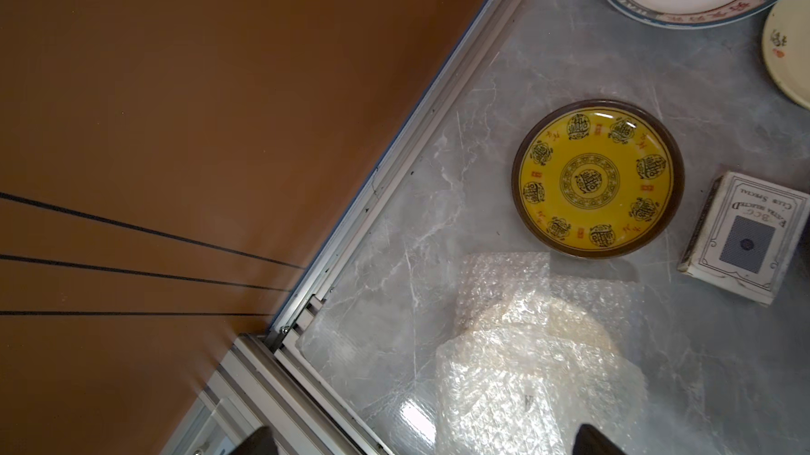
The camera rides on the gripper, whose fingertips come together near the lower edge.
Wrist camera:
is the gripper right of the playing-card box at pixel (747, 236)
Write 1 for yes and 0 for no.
0
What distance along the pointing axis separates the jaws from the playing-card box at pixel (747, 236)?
0.179 meters
